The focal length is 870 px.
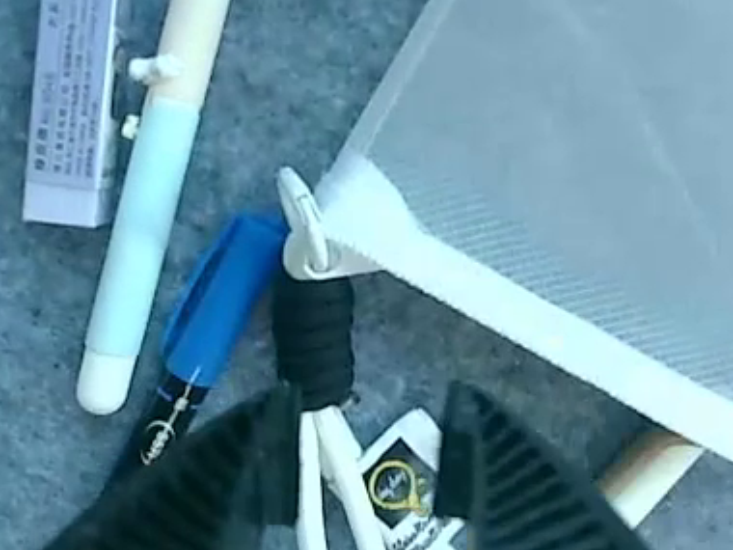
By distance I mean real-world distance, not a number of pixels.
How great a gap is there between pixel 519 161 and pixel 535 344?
42 millimetres

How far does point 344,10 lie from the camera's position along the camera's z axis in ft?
0.632

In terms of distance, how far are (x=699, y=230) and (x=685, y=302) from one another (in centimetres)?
1.6

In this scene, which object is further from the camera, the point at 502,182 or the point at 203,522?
the point at 502,182

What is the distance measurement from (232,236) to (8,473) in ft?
0.256

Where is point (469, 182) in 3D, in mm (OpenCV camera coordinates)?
(23, -21, 196)

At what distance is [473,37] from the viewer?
0.193 m

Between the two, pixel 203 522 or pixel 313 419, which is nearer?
pixel 203 522

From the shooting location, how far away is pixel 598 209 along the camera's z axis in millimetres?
197

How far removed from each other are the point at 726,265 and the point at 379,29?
9.5cm

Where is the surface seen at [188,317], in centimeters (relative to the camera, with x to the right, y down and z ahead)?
(-3.9, 0.9, 19.2)

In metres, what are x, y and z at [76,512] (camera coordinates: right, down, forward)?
(-0.068, 0.055, 0.205)

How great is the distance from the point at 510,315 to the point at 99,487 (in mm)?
103

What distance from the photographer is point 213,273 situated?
0.625ft

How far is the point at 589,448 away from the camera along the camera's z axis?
0.203 metres

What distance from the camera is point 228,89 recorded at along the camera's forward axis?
0.637 feet

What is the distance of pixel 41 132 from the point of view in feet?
0.590

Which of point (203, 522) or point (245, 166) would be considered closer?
point (203, 522)

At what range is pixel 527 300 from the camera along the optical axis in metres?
0.197

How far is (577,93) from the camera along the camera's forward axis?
7.65 inches

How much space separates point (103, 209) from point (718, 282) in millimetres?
138
